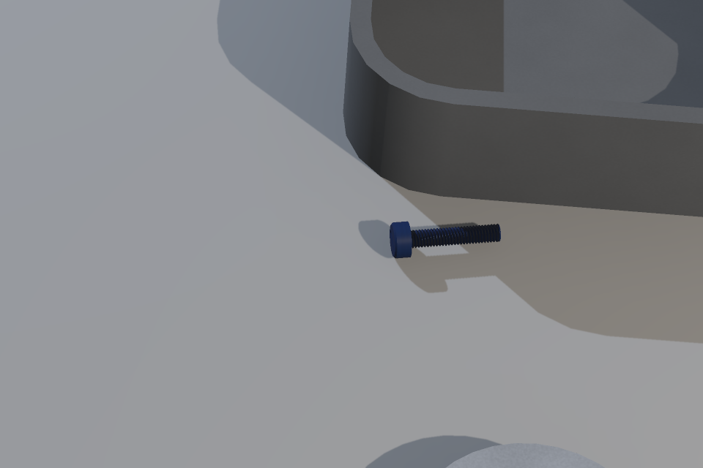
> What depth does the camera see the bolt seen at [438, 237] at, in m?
Approx. 0.528 m.
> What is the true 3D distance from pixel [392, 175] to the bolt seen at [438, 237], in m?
Approx. 0.032 m.
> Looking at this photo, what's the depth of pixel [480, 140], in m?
Approx. 0.527 m.
